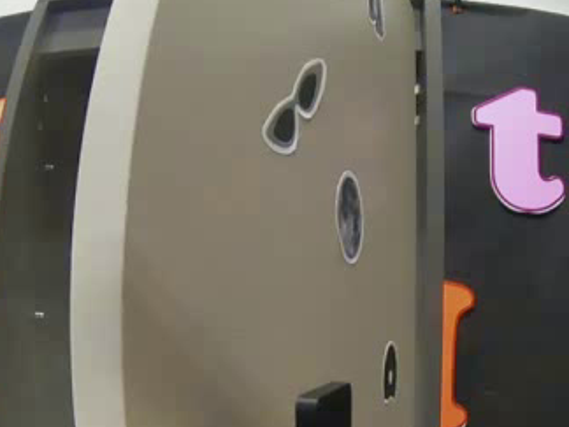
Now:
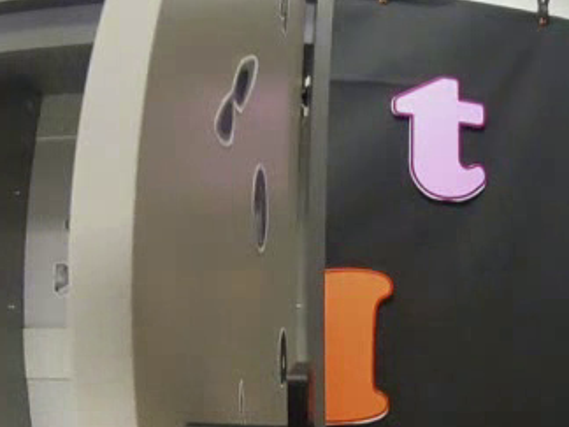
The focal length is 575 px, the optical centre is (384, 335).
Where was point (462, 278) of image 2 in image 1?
[542, 291]
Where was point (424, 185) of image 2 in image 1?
[505, 197]
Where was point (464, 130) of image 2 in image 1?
[543, 142]
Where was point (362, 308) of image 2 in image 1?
[443, 319]
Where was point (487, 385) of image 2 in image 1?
[564, 398]
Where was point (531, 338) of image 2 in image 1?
out of view
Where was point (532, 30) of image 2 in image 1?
out of view
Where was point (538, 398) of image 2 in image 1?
out of view
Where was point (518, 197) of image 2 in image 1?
out of view
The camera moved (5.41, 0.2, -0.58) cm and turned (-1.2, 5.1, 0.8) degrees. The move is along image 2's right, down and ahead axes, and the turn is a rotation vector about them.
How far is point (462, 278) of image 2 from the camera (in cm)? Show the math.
Same point in image 1: (542, 291)
Lens distortion: too large to triangulate
Depth by eye ≈ 110.4 cm
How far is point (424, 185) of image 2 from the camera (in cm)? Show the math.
Same point in image 1: (505, 197)
Lens distortion: too large to triangulate
Depth by eye ≈ 108.1 cm
